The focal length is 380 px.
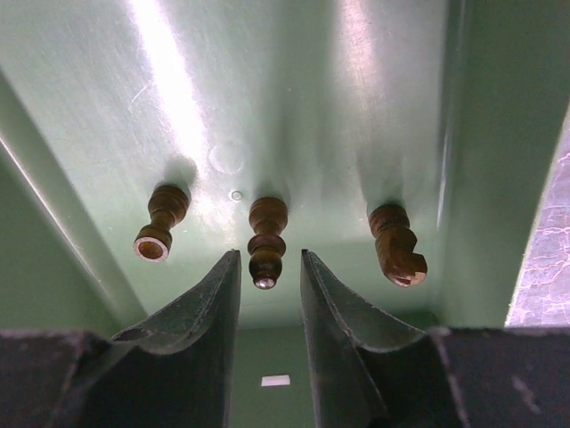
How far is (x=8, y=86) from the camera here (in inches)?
5.36

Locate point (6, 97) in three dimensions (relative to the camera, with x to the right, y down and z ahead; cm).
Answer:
(-10.3, -4.3, 13.8)

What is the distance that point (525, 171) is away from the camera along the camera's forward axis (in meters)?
0.10

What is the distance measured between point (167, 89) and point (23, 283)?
0.10 m

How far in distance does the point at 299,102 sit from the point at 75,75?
0.08 meters

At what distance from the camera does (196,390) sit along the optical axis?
0.206 feet

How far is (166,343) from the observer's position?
2.61 inches

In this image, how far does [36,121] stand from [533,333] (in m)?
0.17

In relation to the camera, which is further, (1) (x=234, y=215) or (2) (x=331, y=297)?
(1) (x=234, y=215)

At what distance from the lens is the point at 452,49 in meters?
0.13

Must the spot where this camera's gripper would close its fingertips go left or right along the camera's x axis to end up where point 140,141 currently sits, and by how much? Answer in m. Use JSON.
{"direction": "left", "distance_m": 0.051}

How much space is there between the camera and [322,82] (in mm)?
135

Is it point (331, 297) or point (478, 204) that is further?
point (478, 204)

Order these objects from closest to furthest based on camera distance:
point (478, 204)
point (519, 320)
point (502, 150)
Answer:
point (502, 150), point (478, 204), point (519, 320)

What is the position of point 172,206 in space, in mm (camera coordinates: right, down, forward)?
(-47, -3, 158)

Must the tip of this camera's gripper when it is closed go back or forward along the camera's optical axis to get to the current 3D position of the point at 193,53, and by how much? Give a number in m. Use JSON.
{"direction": "back", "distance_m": 0.020}

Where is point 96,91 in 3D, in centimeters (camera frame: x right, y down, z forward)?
(-6.9, -4.5, 13.7)

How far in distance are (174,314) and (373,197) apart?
0.11m

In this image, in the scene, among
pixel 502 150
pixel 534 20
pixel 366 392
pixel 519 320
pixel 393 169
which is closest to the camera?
pixel 366 392

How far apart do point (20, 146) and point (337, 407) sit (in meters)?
0.15

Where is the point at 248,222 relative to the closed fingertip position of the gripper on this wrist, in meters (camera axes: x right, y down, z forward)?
(-0.011, -0.014, 0.026)

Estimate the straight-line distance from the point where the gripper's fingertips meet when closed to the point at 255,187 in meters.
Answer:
0.03

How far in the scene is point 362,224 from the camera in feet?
0.58

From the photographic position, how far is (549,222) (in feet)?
0.58

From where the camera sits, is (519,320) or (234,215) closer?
(234,215)

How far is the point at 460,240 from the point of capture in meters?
0.16

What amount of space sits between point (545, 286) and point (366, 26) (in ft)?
0.55
